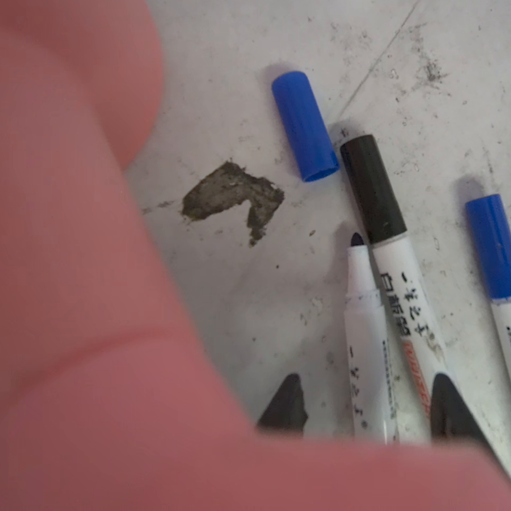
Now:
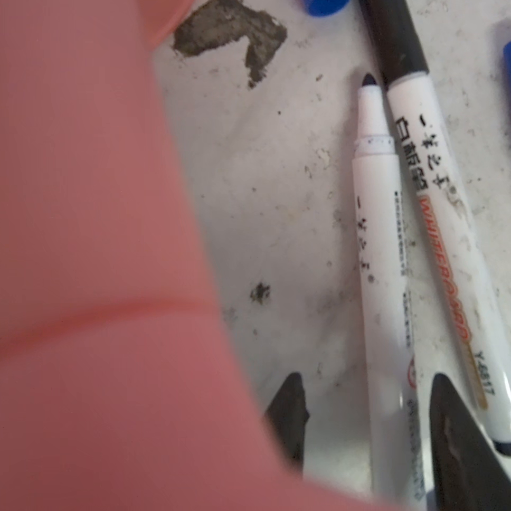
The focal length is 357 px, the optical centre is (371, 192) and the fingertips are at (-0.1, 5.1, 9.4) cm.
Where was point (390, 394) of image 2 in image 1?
out of view
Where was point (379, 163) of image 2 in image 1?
[369, 317]
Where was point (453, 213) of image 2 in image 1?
[432, 356]
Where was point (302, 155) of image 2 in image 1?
[298, 304]
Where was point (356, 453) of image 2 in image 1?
out of view
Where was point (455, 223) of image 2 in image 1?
[435, 365]
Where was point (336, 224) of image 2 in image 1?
[329, 366]
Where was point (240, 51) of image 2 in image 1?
[242, 214]
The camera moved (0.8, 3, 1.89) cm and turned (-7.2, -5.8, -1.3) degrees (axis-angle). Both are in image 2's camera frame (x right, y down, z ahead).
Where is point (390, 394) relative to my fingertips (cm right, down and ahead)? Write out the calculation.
Same point in image 1: out of view, so can't triangulate
Depth ≈ 9.9 cm
Right of the camera ≈ 0.5 cm
Down from the camera ≈ 5.3 cm
Offset = (right, down, depth) - fingertips = (0.5, 5.3, 9.9) - (-0.1, 5.1, 9.4) = (0.6, 0.2, 0.5) cm
Is that point where the fingertips would close? yes
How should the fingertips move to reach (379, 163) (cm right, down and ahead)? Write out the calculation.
Same point in image 1: (369, 317)
Lens distortion: small, but non-square pixels can throw off triangulation
Depth ≈ 9.8 cm
Right of the camera = (x - centre x) * depth / focal length = (379 - 371) * 9.8 / 357 = 0.2 cm
Down from the camera = (y - centre y) * depth / focal length = (163 - 192) * 9.8 / 357 = -0.8 cm
Offset = (right, down, depth) - fingertips = (0.2, -0.8, 9.8) - (-0.1, 5.1, 9.4) = (0.3, -5.9, 0.4) cm
Is that point where the fingertips would close? no
